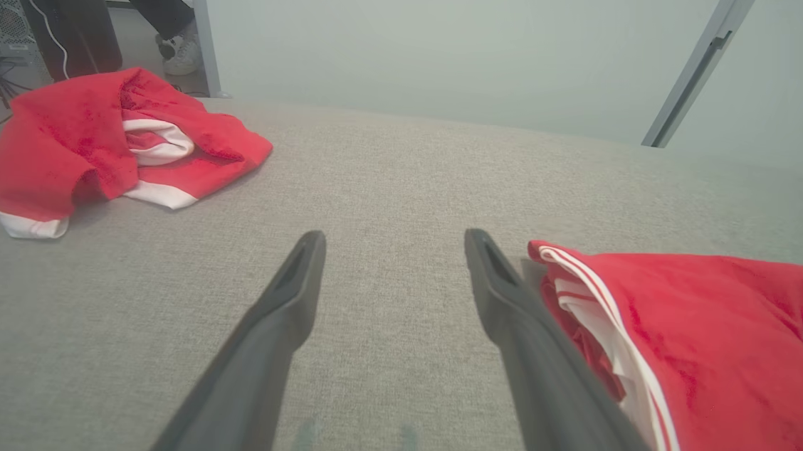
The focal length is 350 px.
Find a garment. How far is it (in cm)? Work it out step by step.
Location: (108, 137)
Edge pixels: (106, 73), (136, 198)
Span in pixels = sqrt((136 - 106)^2 + (198 - 73)^2) = 129 px
True span: about 10.0 cm
Distance = focal length * true span / span in pixels = 350 * 10.0 / 129 = 27.1 cm
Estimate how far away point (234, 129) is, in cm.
32.1
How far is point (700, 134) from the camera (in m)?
0.790
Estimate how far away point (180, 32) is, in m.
1.550
